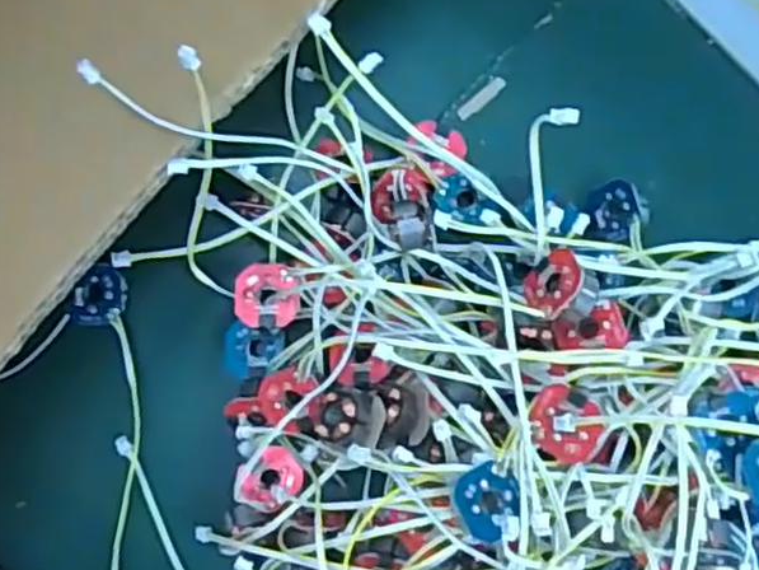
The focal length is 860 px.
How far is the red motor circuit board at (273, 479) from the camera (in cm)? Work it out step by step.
Edge pixels: (235, 479), (305, 479)
True size ≈ 2.2 cm
Size in pixels = 305 − 235 = 70 px
Depth = focal length × true size ÷ size in pixels = 860 × 2.2 ÷ 70 = 27.0 cm
